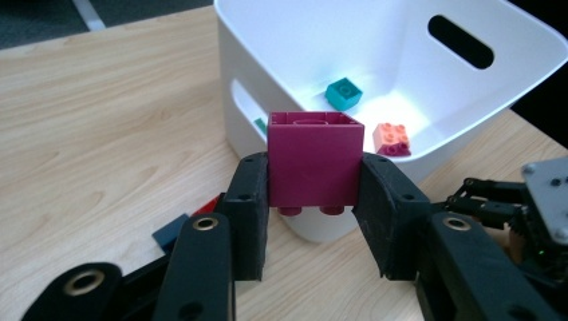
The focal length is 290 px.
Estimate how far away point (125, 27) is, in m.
0.39
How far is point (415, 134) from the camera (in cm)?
35.9
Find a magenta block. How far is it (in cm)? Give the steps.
Position in the image: (315, 161)
Edge pixels: (269, 164), (361, 162)
Size in pixels = sqrt((361 - 269)^2 + (164 - 162)^2) = 92 px
Real size: about 3.0 cm
Depth = focal length * real size / size in pixels = 290 * 3.0 / 92 = 9.5 cm
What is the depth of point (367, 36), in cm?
35.0
